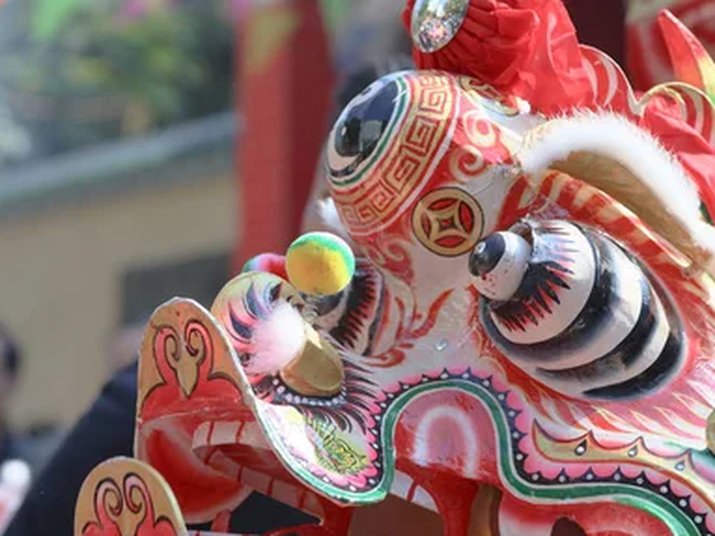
distance from the fluffy pom-pom at (277, 340) to the white fur trim at (676, 197) is roughly 41 centimeters
The camera is separated from the white fur trim at (676, 197) by 270 centimeters.
By my estimate, the point at (650, 277) is 267 centimeters from the camera.
The direct distance between the point at (643, 514) and the point at (650, 277) works out to 24 centimeters.
The camera sees the fluffy pom-pom at (277, 340) at a depth of 266 centimeters.
The camera is separated from the point at (355, 197) by 271 centimeters.
A straight line from the point at (488, 109) to the point at (355, 197) would be 15 centimeters long.
By my estimate, the point at (643, 514) is 258 centimeters from the camera.
